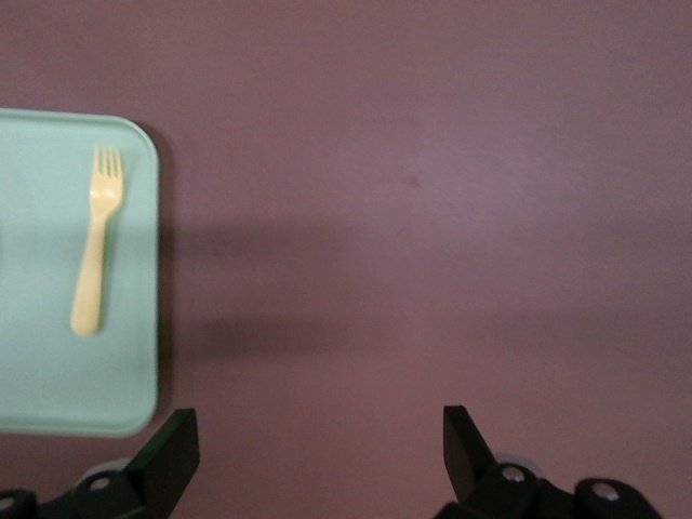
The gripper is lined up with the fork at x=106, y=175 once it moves 19cm left and 11cm up.
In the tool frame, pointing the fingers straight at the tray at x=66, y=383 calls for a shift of 24cm left and 7cm down.
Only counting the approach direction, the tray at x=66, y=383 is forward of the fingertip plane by 20cm.
